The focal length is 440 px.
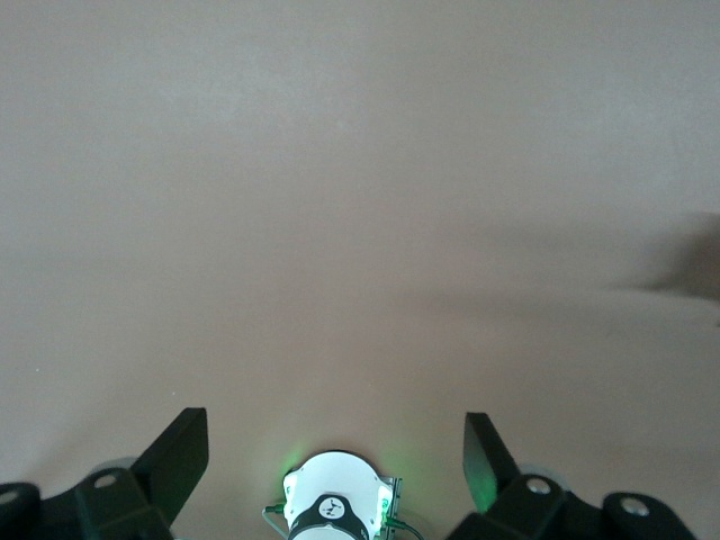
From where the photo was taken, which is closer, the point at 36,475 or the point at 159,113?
the point at 159,113

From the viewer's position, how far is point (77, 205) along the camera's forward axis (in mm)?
632

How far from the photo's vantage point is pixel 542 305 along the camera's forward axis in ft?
2.018

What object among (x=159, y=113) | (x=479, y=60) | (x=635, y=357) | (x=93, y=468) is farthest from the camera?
(x=93, y=468)

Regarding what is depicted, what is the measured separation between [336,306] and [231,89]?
0.328m

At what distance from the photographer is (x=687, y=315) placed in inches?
23.68

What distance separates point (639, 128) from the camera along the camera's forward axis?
0.542 metres

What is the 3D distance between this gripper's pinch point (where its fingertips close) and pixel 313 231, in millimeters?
469

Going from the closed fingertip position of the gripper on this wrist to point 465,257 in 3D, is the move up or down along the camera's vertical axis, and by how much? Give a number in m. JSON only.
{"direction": "up", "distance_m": 0.087}

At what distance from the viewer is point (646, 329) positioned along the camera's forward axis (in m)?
0.611

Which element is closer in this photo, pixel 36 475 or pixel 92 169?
pixel 92 169

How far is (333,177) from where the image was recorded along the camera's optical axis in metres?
0.590

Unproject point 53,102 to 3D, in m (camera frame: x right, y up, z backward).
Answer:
(-0.426, 0.236, -0.594)

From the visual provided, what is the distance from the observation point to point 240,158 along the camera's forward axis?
59.3 cm

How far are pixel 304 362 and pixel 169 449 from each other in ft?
1.825

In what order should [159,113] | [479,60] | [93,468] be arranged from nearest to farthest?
[479,60] → [159,113] → [93,468]

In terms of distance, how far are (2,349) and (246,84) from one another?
59.6 centimetres

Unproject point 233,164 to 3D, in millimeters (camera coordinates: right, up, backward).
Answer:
(-178, 151, -597)

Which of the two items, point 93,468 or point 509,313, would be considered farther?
point 93,468

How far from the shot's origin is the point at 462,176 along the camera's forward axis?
0.575 meters

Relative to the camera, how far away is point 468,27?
52.6cm

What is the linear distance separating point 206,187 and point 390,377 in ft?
1.270

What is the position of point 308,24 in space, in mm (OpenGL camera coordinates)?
(-68, 313, -540)

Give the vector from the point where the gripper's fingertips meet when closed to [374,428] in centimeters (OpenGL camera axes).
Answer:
(2.8, -18.2, -53.0)

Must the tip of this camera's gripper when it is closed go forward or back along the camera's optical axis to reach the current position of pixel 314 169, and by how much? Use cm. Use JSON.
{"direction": "forward", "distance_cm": 42.5}

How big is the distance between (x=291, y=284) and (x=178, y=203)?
0.648 ft

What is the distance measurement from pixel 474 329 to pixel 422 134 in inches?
11.13
